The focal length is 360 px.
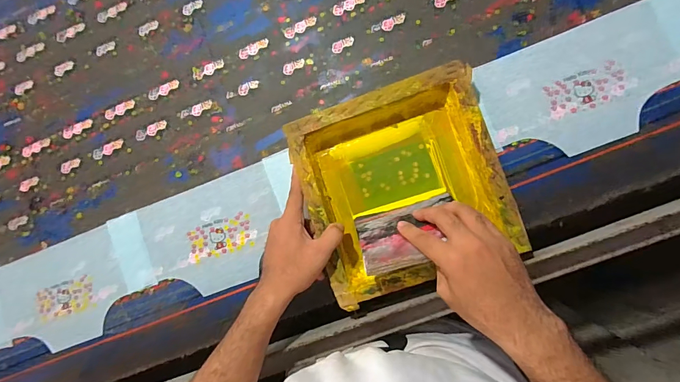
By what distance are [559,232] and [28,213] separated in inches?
31.28

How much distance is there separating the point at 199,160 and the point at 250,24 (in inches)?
8.49

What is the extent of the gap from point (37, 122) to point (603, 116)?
2.730ft

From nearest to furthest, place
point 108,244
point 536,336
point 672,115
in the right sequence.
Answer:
point 536,336 → point 672,115 → point 108,244

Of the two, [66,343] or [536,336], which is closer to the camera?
[536,336]

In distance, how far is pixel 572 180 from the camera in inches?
18.38

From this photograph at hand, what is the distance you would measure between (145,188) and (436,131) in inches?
16.83

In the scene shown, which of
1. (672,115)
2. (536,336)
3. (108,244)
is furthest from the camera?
(108,244)

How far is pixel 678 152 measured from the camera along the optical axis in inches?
18.00

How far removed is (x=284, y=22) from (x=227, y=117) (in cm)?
16.1

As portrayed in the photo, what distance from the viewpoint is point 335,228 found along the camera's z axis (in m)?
0.445

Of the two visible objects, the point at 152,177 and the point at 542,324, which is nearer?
the point at 542,324

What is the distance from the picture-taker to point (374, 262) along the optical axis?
15.63 inches

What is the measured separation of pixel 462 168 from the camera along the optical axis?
0.479 m

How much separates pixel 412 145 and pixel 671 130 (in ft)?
1.060

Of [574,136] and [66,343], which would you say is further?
[66,343]

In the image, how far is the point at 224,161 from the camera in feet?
1.717

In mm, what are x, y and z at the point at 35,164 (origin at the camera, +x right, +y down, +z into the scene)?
(-487, -43, 579)

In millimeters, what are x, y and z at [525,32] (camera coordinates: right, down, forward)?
(246, -211, 481)

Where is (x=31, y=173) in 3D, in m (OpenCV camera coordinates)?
(-0.495, -0.028, 0.580)

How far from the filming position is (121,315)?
0.542 metres

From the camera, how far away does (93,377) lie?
548mm

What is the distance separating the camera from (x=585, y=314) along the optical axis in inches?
48.02
